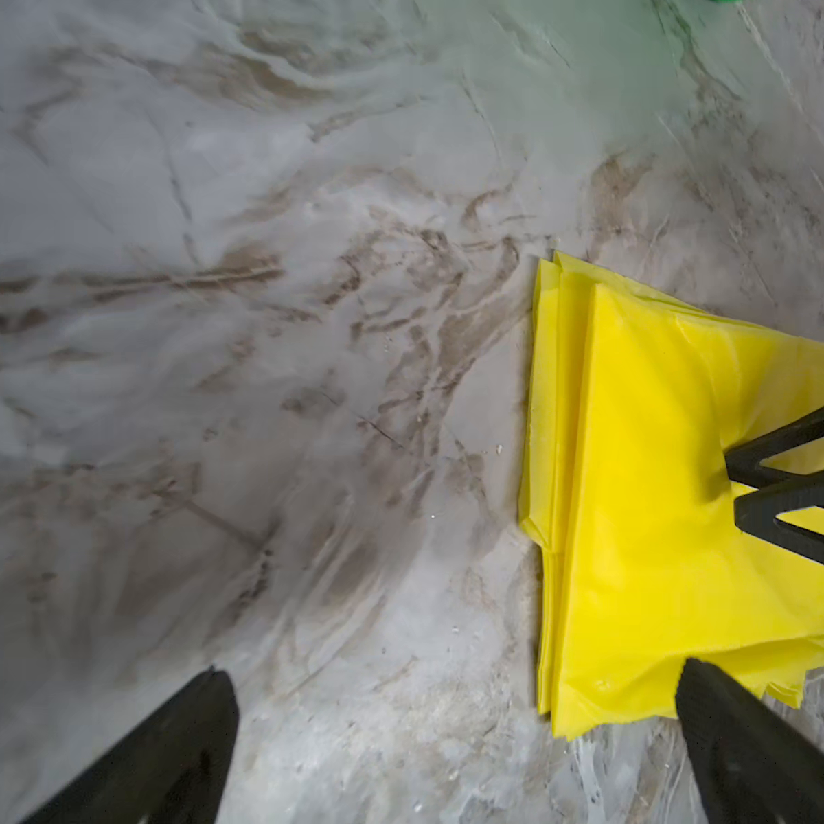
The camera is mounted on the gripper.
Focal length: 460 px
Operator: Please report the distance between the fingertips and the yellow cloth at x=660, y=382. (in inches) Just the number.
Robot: 6
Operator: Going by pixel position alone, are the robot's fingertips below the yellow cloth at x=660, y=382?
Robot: yes
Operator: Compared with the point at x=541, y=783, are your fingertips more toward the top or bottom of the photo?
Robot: top
